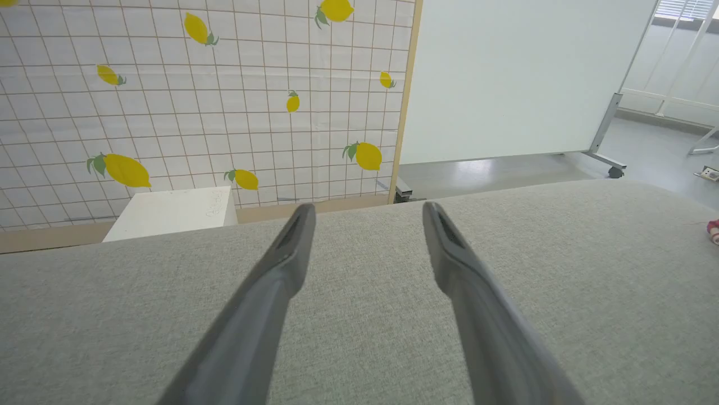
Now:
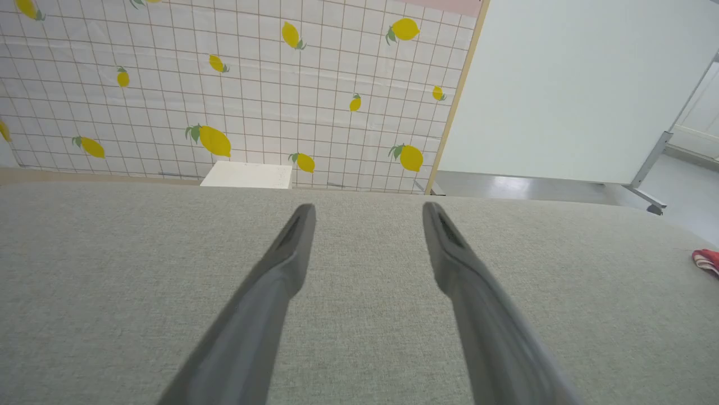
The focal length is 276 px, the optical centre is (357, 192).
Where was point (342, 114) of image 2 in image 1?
[279, 117]
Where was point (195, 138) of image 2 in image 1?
[101, 171]
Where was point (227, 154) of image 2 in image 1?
[146, 184]
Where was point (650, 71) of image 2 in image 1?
[594, 33]
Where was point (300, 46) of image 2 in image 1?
[211, 41]
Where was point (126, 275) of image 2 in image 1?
out of view
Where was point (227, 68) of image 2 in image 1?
[123, 80]
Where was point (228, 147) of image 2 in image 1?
[146, 175]
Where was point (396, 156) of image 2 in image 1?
[352, 156]
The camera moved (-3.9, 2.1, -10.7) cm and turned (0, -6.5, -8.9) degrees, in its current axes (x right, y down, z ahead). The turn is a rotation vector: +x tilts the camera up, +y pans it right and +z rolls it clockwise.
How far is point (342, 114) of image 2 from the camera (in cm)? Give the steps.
Same point in image 1: (279, 117)
Lens distortion: small
With the camera's turn undone = (279, 117) rotated by (0, 6.5, 8.9) degrees = (324, 110)
Disparity in x = 324 - 342 = -18 px
Pixels from centre = 324 - 357 = -33 px
Depth = (focal length · move right - pixels from centre · move ahead) / disparity = (276 · (-3.9) - (-33) · (-10.7)) / (-18) = (-1076.4 - 353.1) / (-18) = -1429.5 / (-18) = 79.4 cm
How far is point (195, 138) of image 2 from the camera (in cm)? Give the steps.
Same point in image 1: (101, 171)
Lens distortion: too large to triangulate
Estimated depth ≈ 79.0 cm
